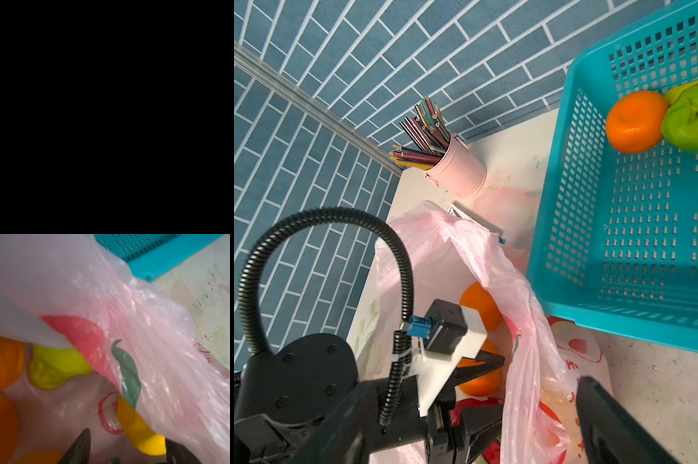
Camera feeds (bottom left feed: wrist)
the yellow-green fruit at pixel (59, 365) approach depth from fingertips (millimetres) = 35
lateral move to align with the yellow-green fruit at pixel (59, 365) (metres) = 0.06 to the left
